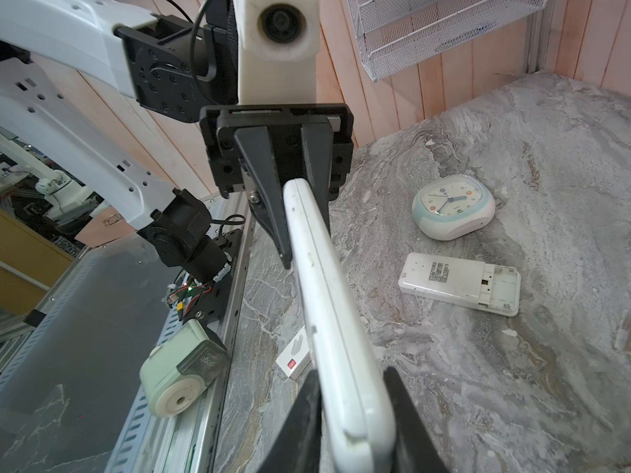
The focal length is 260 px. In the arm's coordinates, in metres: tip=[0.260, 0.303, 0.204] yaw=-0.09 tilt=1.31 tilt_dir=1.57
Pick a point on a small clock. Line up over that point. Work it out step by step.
Small clock: at (452, 205)
Where the gripper would land: (348, 382)
Error right in the picture ≈ 0.099 m
Error up in the picture ≈ 0.248 m
Picture right, in the arm's axes = (cos(yaw), sin(yaw)) = (cos(-0.09), sin(-0.09)) = (0.996, -0.090)
Picture up, in the arm's axes = (-sin(yaw), cos(yaw)) = (0.090, 0.996)
Move = error right × picture right + error up × picture up = 0.099 × (0.996, -0.090) + 0.248 × (0.090, 0.996) = (0.121, 0.238) m
New position = tip + move = (0.260, 0.303) + (0.121, 0.238) = (0.381, 0.541) m
Distance to move = √(0.121² + 0.238²) = 0.267 m
Already lined up (within 0.02 m)? 0.267 ≥ 0.02, so no
